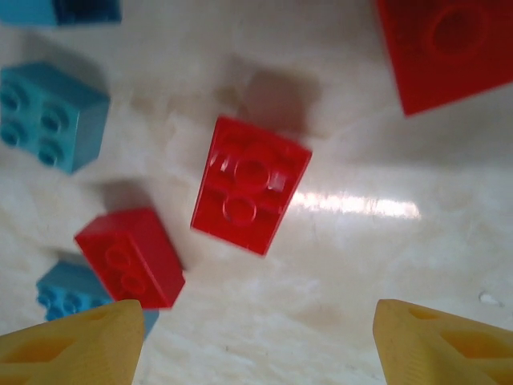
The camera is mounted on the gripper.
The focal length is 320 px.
Would rotating the camera to the left push the blue square block at [50, 116] further from the centre of view?
no
If the red two-stud block at [251, 184] and the blue square block at [50, 116] were packed into a tray keeping their left-to-right order from the photo, which end would the blue square block at [50, 116] go in, right or left?
left
